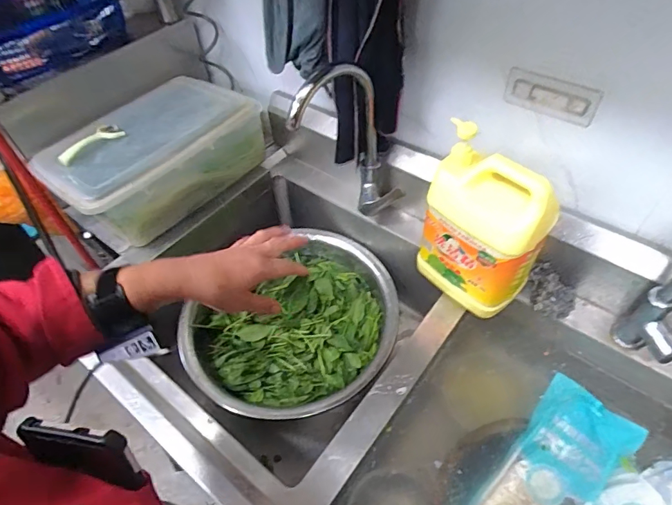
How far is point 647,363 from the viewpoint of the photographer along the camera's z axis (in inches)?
29.81

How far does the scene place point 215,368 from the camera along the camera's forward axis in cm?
95.0

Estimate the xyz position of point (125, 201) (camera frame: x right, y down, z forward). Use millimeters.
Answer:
(-387, -93, 809)

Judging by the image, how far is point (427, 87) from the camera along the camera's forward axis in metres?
0.792

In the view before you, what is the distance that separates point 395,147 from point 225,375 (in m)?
0.597

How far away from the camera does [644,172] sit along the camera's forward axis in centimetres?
66.4

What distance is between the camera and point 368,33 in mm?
706

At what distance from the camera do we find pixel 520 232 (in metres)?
0.640

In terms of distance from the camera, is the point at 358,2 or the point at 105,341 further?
the point at 358,2

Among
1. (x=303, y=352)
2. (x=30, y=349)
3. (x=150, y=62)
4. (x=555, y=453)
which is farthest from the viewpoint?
(x=150, y=62)

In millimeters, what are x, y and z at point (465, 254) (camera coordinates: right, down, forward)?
(216, 4, 733)

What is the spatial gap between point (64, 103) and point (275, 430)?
2.697ft

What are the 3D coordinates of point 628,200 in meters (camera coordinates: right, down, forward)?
(0.466, -0.083, 0.699)

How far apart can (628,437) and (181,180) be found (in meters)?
0.973

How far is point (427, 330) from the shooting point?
794 mm

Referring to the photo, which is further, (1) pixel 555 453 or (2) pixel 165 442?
(1) pixel 555 453

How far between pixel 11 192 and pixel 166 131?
1.327 ft

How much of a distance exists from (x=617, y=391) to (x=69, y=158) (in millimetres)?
1146

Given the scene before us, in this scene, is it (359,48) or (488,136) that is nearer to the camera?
(359,48)

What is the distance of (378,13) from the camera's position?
2.245ft

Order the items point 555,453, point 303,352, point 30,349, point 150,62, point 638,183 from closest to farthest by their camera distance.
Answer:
point 30,349, point 638,183, point 555,453, point 303,352, point 150,62

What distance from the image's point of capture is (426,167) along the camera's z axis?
0.934 m

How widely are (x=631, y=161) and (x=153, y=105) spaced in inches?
36.91
